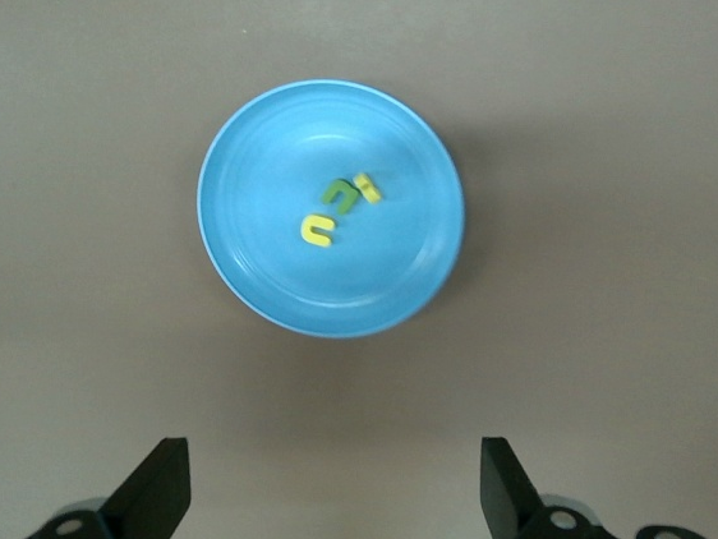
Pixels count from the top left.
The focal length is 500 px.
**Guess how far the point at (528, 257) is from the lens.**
39.2 cm

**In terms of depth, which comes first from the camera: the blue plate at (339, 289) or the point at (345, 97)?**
the point at (345, 97)

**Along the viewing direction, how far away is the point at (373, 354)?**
43.4 cm

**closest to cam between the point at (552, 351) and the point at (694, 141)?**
the point at (694, 141)

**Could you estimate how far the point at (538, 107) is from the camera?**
34.9 cm

